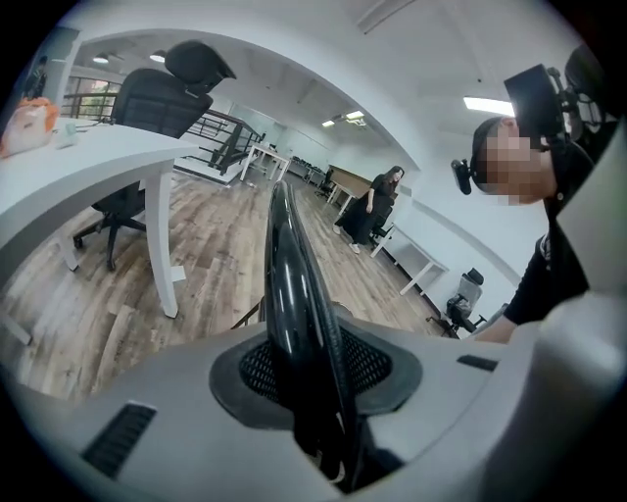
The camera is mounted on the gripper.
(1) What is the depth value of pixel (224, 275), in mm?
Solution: 904 mm
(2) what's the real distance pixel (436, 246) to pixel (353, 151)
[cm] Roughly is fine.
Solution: 488 cm
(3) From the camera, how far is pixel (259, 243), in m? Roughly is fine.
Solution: 1.37 m
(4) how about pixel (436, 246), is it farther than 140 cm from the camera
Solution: Yes
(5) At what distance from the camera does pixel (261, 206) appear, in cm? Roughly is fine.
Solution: 208 cm
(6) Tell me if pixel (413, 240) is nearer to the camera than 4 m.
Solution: Yes
